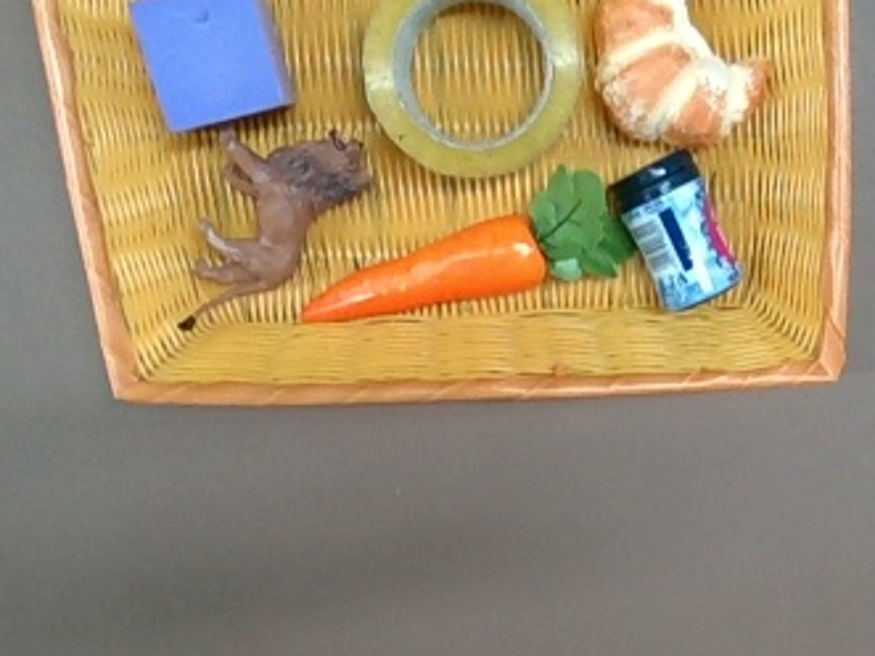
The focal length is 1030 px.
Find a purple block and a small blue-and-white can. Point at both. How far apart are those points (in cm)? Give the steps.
Purple block: pixel (212, 56), depth: about 50.0 cm
Small blue-and-white can: pixel (678, 228), depth: about 54.1 cm
Difference in the image plane: about 24.4 cm
Depth difference = 54.1 - 50.0 = 4.1 cm
Total distance = sqrt(difference in the image plane^2 + depth difference^2) = sqrt(24.4^2 + 4.1^2) = 24.7 cm
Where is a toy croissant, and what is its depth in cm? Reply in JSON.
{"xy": [678, 56], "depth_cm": 52.6}
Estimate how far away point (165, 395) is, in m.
0.539
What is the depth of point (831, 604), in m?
0.645
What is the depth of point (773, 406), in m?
0.613
